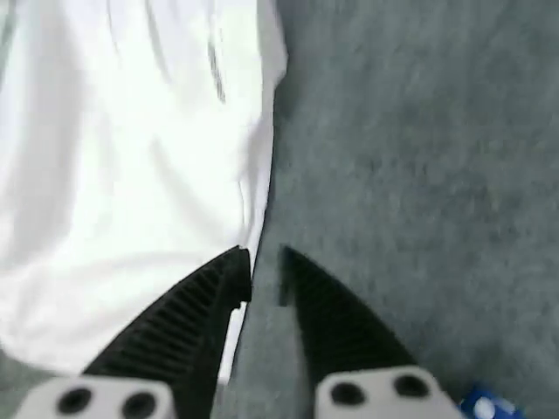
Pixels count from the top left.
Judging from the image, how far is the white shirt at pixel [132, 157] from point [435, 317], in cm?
roughly 19.5 cm
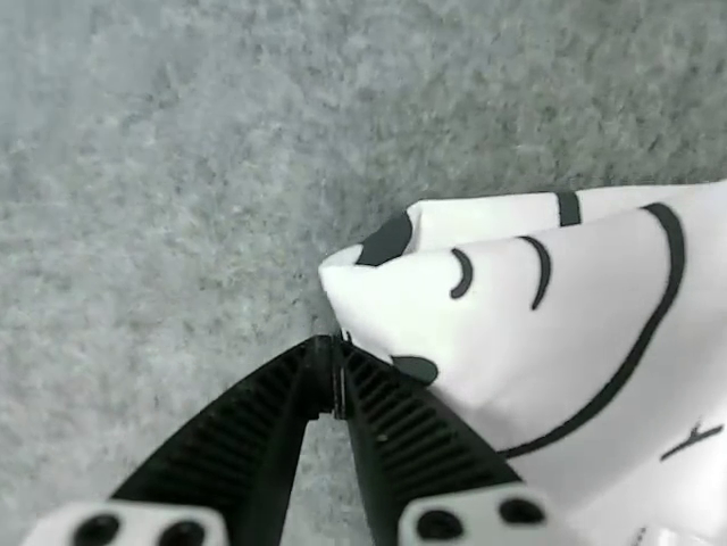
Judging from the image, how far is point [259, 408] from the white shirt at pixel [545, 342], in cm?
roughly 6.1 cm
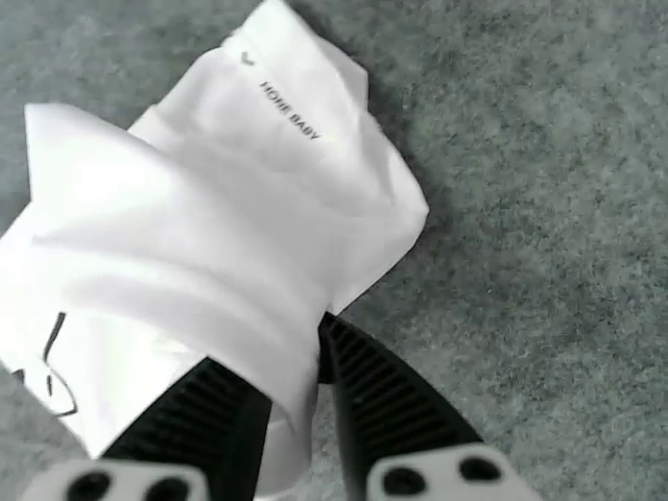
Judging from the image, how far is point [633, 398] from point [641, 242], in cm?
roughly 6.6 cm
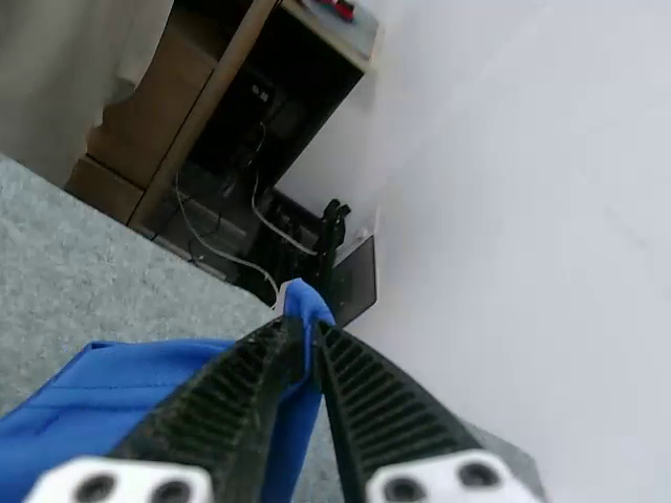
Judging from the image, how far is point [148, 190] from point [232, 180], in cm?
roughly 35.8 cm
